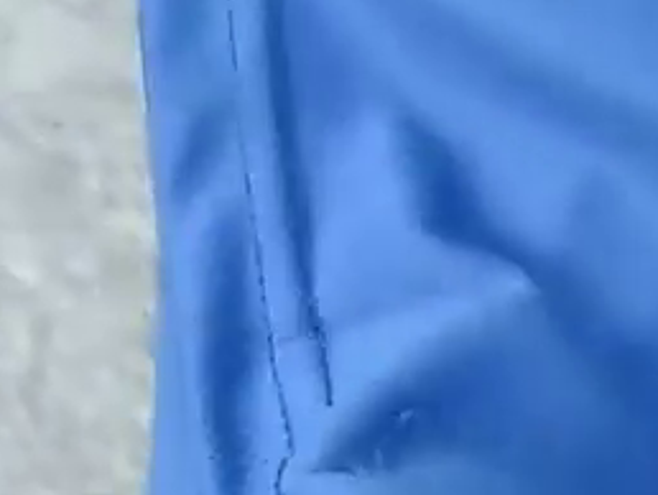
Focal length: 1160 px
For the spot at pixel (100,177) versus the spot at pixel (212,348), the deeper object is the spot at pixel (100,177).
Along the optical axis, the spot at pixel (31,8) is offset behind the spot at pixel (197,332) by 0.033 meters.
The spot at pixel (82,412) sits 0.167 meters from the camera.
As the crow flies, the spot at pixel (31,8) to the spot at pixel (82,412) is 0.063 meters.
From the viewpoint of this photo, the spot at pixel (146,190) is 0.172 meters away.
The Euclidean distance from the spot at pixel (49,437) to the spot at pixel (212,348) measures 0.035 meters.
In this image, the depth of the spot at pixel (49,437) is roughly 0.167 meters.
